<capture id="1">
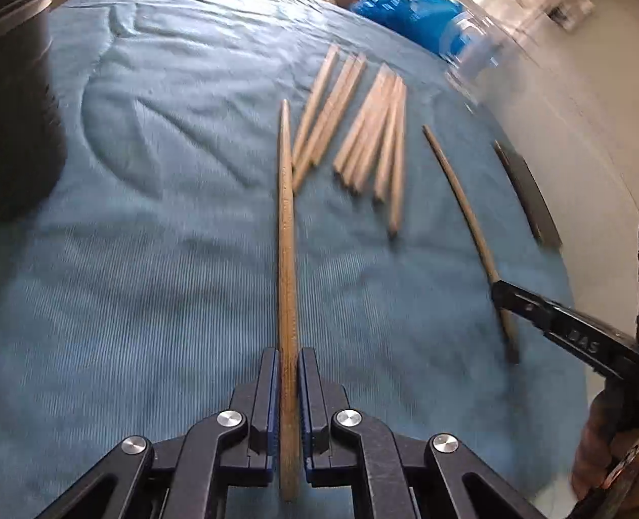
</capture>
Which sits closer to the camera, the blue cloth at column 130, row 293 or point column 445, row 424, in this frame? The blue cloth at column 130, row 293
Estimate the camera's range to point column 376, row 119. 249 mm
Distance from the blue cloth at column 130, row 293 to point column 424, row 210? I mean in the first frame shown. 200 mm
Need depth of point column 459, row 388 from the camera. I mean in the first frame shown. 164 mm
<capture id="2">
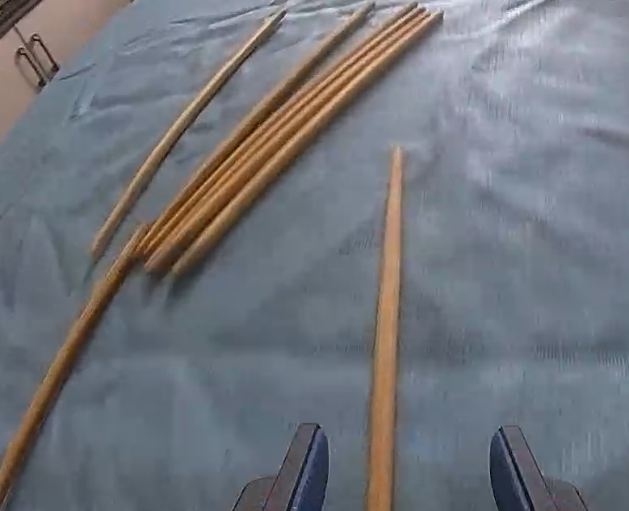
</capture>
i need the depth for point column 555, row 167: 194 mm
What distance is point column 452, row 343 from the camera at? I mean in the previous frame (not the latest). 177 mm
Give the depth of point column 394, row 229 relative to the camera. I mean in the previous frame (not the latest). 195 mm
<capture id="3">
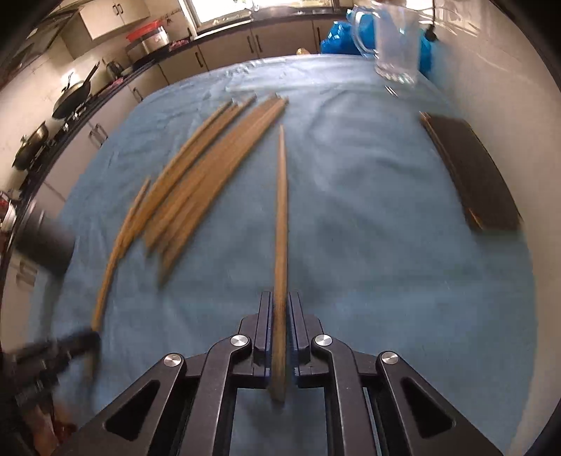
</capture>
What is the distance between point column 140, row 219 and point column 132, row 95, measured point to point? 1354 mm
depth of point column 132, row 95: 870 mm
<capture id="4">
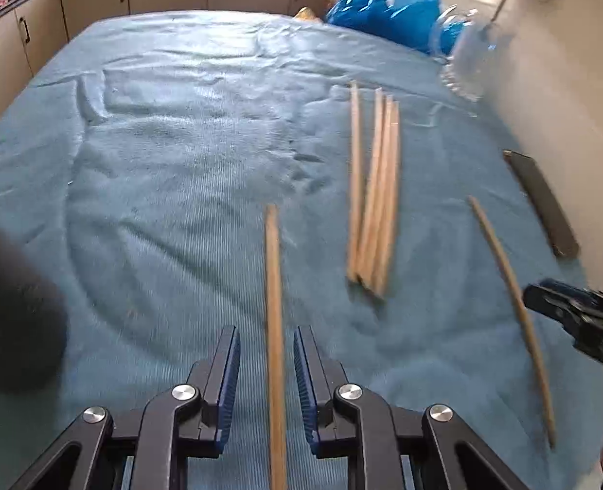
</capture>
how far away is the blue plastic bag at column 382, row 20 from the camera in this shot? 554 mm
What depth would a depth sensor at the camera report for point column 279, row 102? 246 mm
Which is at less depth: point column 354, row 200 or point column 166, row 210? Point column 166, row 210
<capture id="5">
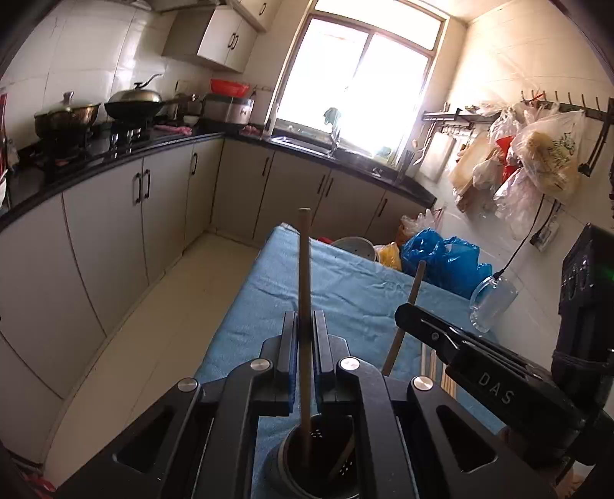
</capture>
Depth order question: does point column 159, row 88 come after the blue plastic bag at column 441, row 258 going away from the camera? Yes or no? Yes
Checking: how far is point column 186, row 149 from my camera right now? 973 mm
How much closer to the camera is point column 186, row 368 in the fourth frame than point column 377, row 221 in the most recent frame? 1371 mm
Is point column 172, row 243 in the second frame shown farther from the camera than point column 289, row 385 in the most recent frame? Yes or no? Yes
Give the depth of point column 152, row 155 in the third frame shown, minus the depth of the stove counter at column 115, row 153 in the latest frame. -329 mm
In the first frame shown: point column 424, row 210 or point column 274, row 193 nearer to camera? Point column 274, row 193
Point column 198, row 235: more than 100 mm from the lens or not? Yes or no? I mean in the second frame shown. Yes
